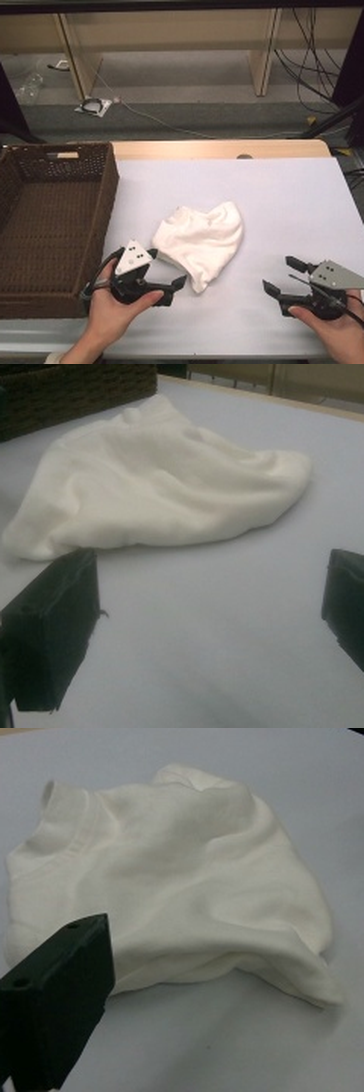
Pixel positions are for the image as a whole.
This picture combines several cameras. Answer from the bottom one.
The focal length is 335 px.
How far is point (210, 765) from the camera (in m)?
0.33
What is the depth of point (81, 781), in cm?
29.0
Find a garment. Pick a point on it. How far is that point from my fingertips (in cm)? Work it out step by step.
Where the fingertips would meet: at (253, 926), depth ≈ 11.2 cm
Garment: at (182, 876), depth ≈ 18.4 cm
Forward = object depth - fingertip depth = 18.4 - 11.2 = 7.2 cm
Right of the fingertips ≈ -3.2 cm
Down from the fingertips ≈ -2.3 cm
Distance = √(forward² + right² + down²) = √(7.2² + (-3.2)² + (-2.3)²) = 8.2 cm
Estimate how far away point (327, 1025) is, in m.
0.16
